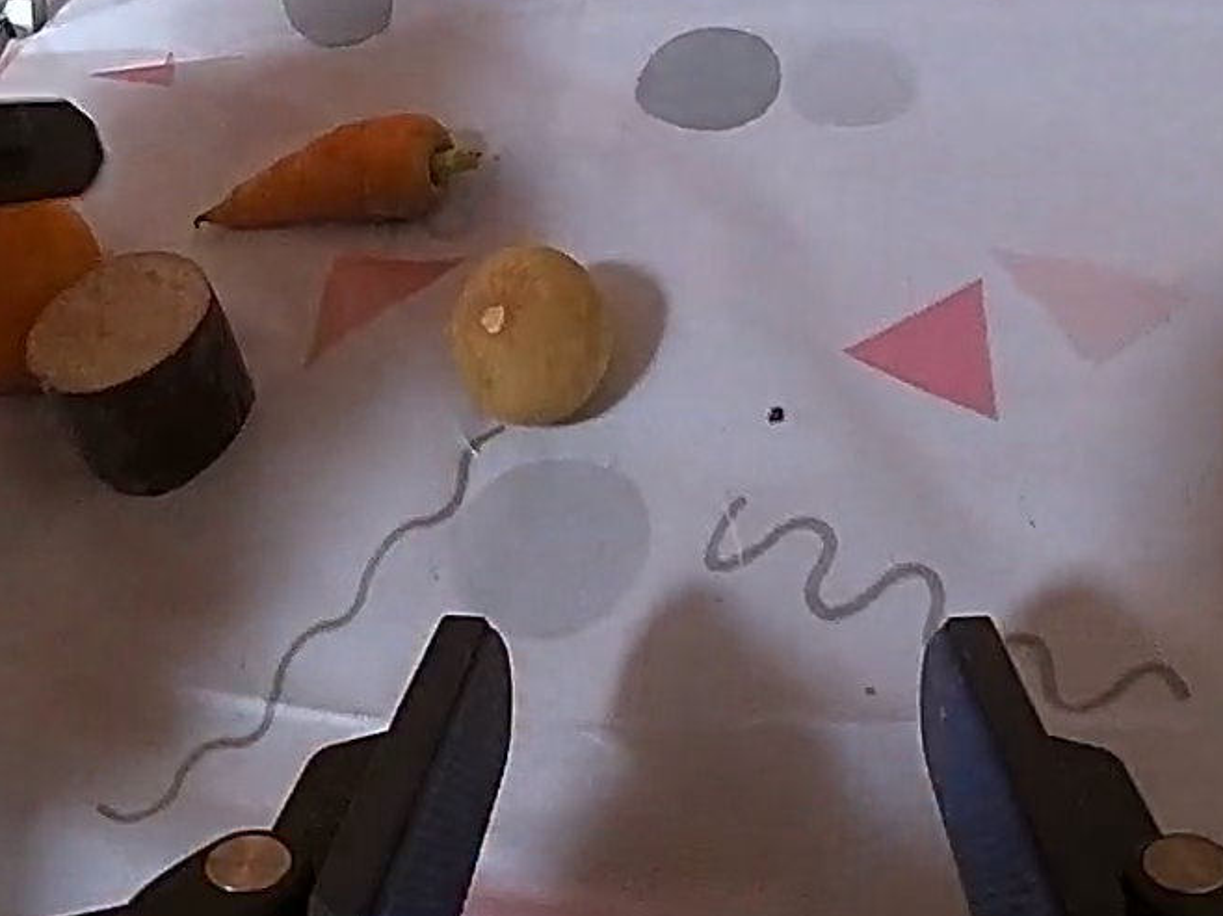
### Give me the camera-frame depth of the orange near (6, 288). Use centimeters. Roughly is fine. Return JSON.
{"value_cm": 19}

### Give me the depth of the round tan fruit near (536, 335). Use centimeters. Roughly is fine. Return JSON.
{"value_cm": 17}

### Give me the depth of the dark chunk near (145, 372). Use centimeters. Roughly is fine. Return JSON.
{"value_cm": 17}

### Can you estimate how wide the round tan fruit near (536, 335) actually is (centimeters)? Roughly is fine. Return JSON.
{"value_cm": 3}

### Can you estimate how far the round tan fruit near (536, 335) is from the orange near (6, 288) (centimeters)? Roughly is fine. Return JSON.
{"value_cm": 11}

